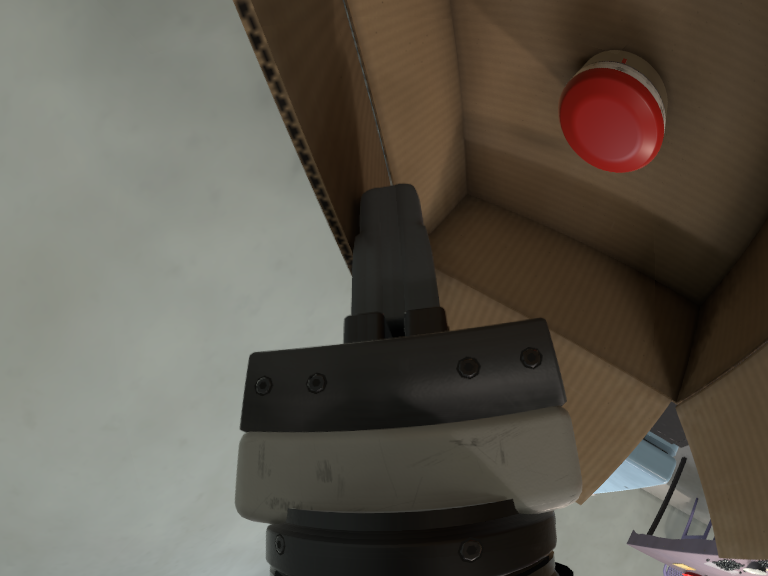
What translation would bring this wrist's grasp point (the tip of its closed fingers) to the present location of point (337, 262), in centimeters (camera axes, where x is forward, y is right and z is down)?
(57.0, -9.7, -2.0)

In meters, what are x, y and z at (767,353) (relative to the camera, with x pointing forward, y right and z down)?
(0.095, 0.196, 0.033)

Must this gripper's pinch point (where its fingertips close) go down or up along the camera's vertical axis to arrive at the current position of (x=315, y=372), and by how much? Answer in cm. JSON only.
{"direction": "down", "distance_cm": 5.0}

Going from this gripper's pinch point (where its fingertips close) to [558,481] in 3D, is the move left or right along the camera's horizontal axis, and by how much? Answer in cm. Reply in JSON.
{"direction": "right", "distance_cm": 2.8}

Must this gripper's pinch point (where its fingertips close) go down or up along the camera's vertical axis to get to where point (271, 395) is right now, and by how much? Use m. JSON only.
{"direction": "down", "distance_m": 0.055}

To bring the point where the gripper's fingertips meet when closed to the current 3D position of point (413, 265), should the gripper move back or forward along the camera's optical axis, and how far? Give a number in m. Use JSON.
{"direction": "back", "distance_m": 0.031}

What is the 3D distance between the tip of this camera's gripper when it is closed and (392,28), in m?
0.132

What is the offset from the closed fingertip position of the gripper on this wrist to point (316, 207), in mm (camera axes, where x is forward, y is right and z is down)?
(456, -120, -108)

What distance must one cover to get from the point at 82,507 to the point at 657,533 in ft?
14.425

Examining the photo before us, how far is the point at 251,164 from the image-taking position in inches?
17.50

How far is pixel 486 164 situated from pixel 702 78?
0.206 meters

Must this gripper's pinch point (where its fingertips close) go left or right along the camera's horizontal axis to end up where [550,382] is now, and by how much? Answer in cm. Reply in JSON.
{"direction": "right", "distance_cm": 3.0}

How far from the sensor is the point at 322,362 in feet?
0.239

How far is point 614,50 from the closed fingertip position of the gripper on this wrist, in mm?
174

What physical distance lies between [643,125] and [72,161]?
0.486 metres

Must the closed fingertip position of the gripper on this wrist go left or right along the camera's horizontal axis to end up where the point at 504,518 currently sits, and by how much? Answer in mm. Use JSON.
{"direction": "right", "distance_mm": 17}

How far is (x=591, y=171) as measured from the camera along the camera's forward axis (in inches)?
8.79

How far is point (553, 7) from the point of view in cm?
14.7

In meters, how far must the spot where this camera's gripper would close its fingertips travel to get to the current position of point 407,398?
0.082

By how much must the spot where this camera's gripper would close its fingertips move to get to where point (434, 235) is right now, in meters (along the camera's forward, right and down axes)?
(0.194, 0.045, -0.017)
